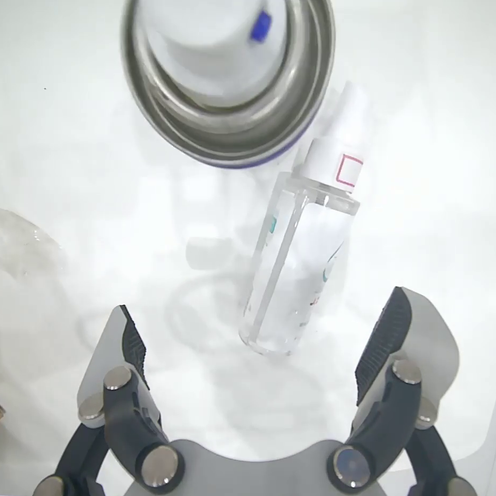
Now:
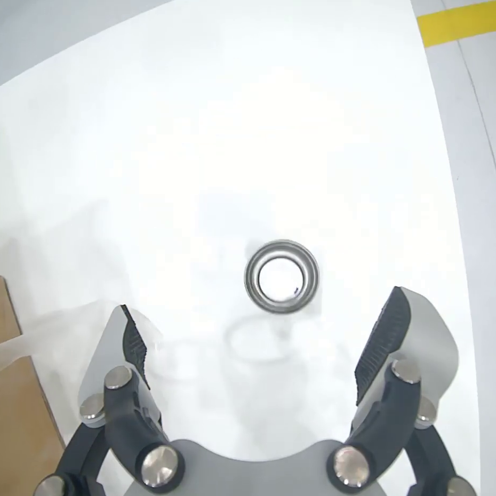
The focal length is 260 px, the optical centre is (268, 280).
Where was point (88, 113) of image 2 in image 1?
out of view
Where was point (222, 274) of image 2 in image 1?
[136, 153]
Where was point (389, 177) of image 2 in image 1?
out of view
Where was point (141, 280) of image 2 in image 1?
[13, 175]
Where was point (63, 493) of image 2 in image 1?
on the gripper
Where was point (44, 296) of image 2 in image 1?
out of view
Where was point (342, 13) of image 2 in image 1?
out of view
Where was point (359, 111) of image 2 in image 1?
out of view
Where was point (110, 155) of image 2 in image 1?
out of view
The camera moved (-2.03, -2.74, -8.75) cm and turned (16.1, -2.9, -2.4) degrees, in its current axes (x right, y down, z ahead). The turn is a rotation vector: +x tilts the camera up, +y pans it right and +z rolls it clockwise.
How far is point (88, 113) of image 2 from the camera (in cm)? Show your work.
Same point in image 1: out of view, so can't triangulate
Estimated depth ≈ 23.6 cm
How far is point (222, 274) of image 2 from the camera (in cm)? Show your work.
Same point in image 1: (136, 153)
Lens distortion: too large to triangulate
Estimated depth ≈ 25.1 cm
